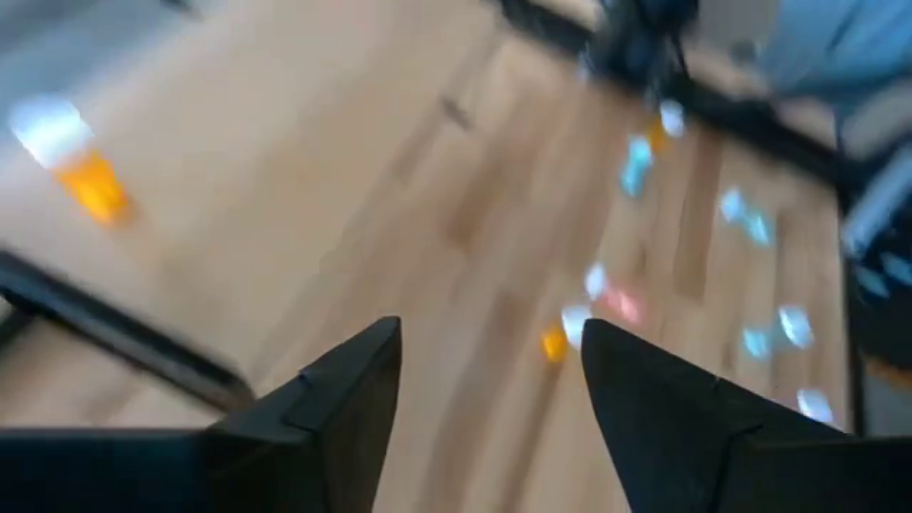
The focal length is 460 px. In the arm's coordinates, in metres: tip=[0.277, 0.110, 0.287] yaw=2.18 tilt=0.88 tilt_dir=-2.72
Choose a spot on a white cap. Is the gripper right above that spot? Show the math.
White cap: pixel (49, 127)
Going straight down, the gripper lands at: (389, 465)
Error right in the picture ≈ -0.184 m
Error up in the picture ≈ 0.120 m
Picture right, in the arm's axes = (cos(yaw), sin(yaw)) = (cos(2.18), sin(2.18)) = (-0.572, 0.820)
Picture up, in the arm's axes = (-sin(yaw), cos(yaw)) = (-0.820, -0.572)
Move = error right · picture right + error up · picture up = -0.184 · (-0.572, 0.820) + 0.120 · (-0.820, -0.572) = (0.007, -0.220) m
Target = tip + move = (0.277, 0.110) + (0.007, -0.220) = (0.284, -0.110) m
Distance to move = √(0.007² + (-0.220)²) = 0.220 m
Lined up (within 0.02 m)? 0.220 ≥ 0.02, so no
